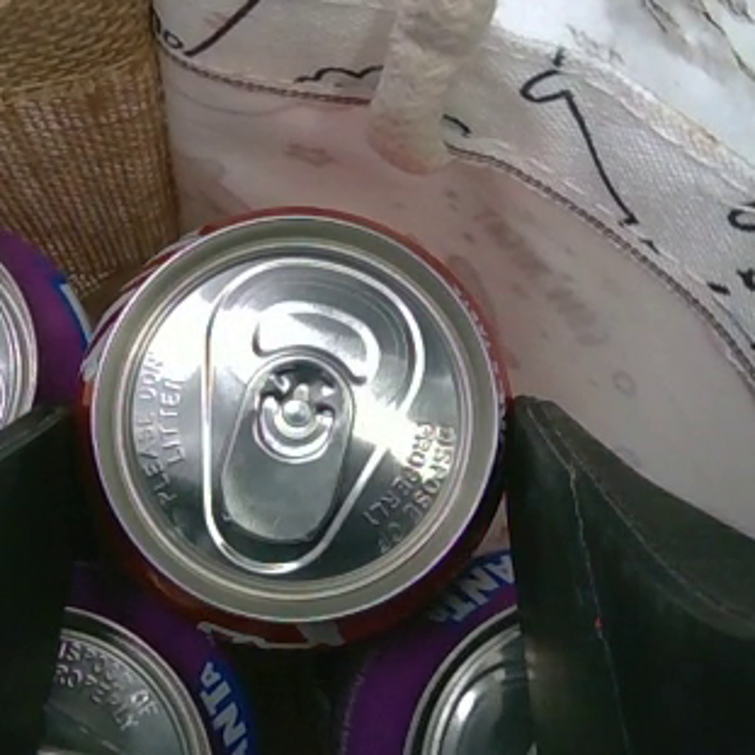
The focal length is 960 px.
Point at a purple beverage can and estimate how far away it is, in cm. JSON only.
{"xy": [433, 717], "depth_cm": 13.3}
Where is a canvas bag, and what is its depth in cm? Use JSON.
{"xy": [659, 292], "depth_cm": 15.1}
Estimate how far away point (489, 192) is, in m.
0.153
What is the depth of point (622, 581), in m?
0.092
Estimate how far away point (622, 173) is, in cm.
13.6
